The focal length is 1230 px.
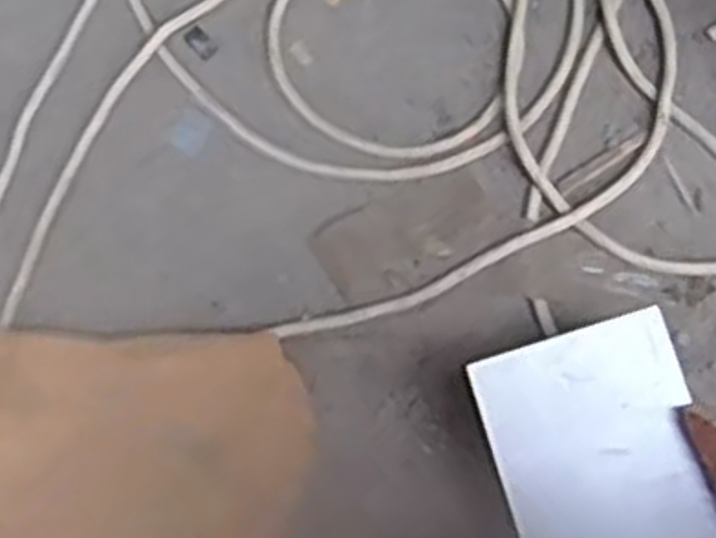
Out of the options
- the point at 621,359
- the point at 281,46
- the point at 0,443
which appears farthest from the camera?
the point at 281,46

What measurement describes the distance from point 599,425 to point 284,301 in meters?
0.237

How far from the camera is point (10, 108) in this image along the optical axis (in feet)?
3.023

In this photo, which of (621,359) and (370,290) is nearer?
(621,359)

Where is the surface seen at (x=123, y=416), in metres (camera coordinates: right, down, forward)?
(-0.147, 0.092, 0.807)

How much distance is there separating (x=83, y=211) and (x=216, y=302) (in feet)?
0.413

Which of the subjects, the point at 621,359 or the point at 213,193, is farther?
the point at 213,193

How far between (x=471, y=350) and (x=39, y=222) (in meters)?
0.322

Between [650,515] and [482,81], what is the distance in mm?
328

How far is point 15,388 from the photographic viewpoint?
32.27 inches

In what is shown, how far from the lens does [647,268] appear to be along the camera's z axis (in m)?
0.811

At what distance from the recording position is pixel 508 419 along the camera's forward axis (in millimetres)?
723

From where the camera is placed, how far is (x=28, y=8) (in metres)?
0.938

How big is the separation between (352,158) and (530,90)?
134mm

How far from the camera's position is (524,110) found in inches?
33.38

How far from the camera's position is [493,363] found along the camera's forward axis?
0.722 meters

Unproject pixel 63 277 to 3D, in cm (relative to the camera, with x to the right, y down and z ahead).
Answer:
(-20.2, 0.5, 88.1)

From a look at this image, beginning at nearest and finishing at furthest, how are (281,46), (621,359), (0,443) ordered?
(621,359) < (0,443) < (281,46)

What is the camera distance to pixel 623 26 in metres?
0.861

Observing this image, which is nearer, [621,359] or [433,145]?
[621,359]

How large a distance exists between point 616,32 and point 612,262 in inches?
6.79

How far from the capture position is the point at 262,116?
88.6 centimetres

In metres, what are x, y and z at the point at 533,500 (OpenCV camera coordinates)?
(0.103, 0.136, 0.727)
